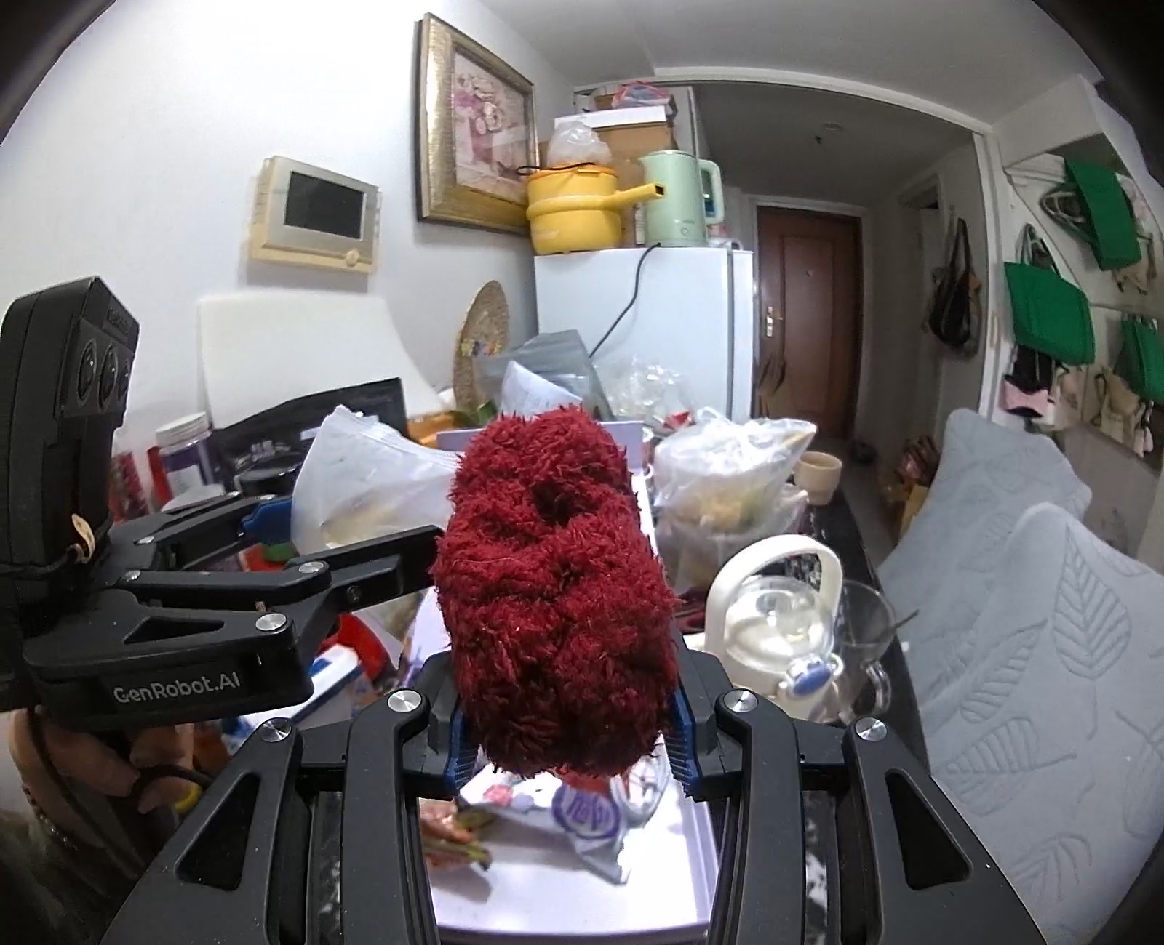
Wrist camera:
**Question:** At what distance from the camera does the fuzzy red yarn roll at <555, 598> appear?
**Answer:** about 7.8 cm

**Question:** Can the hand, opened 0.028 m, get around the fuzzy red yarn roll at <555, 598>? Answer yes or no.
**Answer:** no

